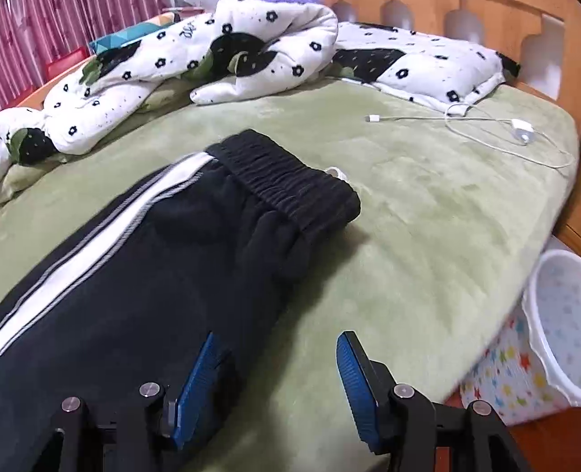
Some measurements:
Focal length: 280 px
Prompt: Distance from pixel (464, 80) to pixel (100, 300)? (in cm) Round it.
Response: Around 63 centimetres

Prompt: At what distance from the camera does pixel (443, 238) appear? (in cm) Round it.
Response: Around 20 centimetres

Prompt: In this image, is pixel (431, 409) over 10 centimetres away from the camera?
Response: No

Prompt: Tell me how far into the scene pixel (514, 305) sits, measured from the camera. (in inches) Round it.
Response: Around 6 inches

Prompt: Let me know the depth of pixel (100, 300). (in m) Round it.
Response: Around 0.17 metres

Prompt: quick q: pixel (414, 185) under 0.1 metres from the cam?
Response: No

